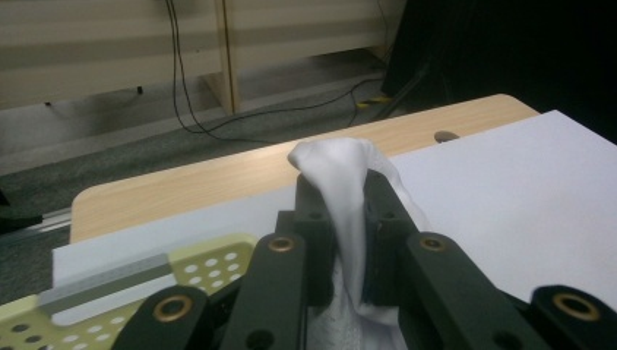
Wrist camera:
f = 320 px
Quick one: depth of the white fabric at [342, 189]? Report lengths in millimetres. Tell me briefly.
The white fabric at [342, 189] sits about 93 mm away.
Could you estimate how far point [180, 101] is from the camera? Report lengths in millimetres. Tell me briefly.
The camera is 1638 mm from point [180, 101].
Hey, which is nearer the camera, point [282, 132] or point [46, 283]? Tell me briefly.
That would be point [46, 283].
